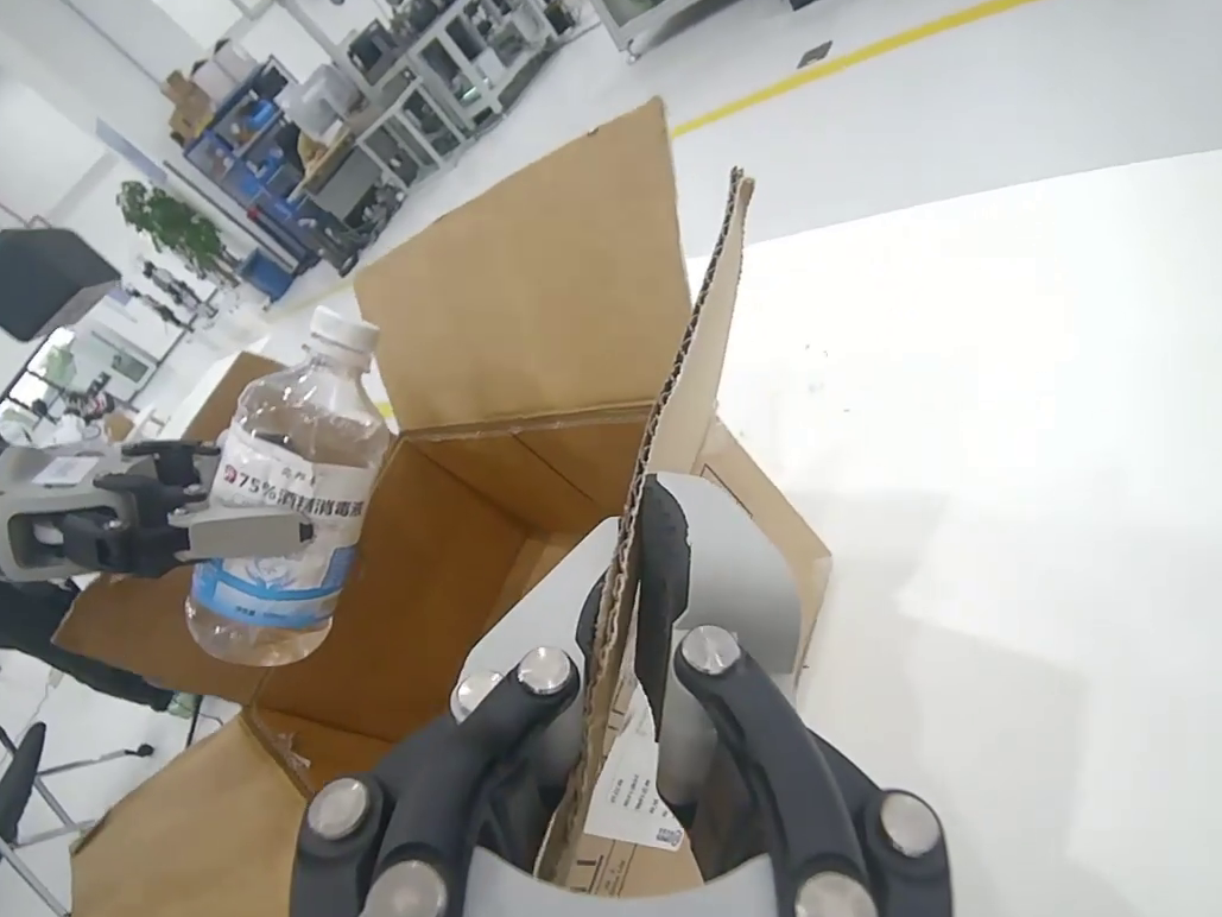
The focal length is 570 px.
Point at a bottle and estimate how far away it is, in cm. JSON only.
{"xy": [309, 440], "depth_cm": 26.7}
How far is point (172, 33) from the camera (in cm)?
421.9
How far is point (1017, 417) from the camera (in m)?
0.33
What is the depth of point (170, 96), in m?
4.20
